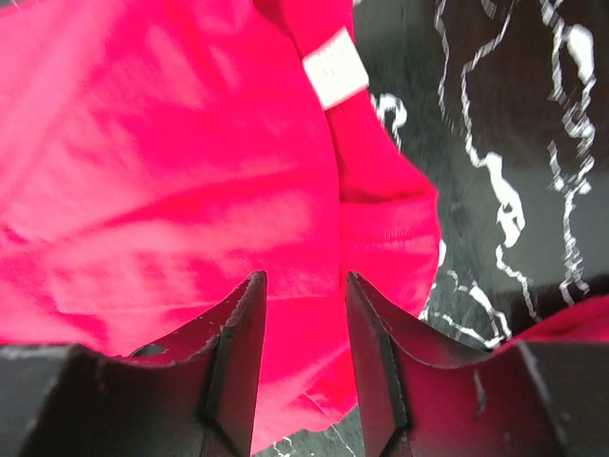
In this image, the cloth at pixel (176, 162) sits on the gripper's left.
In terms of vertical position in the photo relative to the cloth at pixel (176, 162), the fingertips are further down.
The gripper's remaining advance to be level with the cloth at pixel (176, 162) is 2.8 in.
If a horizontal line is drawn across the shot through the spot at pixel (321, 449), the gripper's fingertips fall above it.
